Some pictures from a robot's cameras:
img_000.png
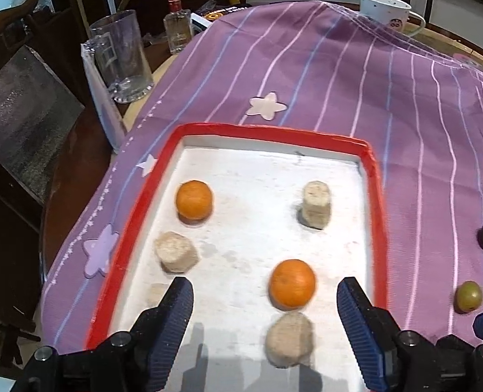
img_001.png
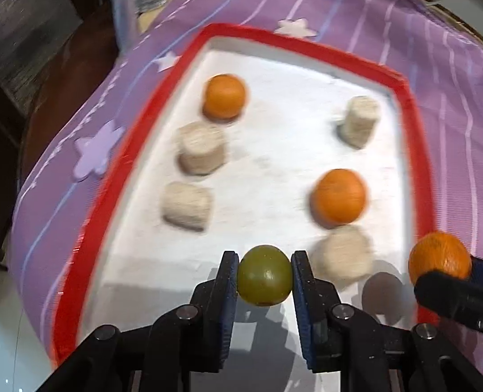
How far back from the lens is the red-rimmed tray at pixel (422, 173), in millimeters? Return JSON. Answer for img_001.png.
{"answer_mm": 175}
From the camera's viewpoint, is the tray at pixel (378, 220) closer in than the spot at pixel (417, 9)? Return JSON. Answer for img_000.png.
{"answer": true}
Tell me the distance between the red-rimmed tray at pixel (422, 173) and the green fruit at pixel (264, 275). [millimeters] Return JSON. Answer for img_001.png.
{"answer_mm": 152}
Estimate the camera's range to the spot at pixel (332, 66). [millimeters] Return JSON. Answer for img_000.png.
{"answer_mm": 366}
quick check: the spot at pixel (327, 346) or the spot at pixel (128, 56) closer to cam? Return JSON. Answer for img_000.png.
{"answer": "spot at pixel (327, 346)"}
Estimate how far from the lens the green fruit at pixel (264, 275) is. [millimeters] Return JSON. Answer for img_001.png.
{"answer_mm": 108}
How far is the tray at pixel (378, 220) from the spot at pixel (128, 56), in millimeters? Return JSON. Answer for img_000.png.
{"answer_mm": 438}
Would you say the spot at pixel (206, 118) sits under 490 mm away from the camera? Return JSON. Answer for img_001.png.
{"answer": true}
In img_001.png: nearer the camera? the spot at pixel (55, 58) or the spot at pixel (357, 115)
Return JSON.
{"answer": "spot at pixel (357, 115)"}
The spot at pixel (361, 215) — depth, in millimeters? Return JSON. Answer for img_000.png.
{"answer_mm": 241}
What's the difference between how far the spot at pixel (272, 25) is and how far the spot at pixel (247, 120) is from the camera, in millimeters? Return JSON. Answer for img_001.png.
{"answer_mm": 73}
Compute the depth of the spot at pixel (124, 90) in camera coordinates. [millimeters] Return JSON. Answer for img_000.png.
{"answer_mm": 445}
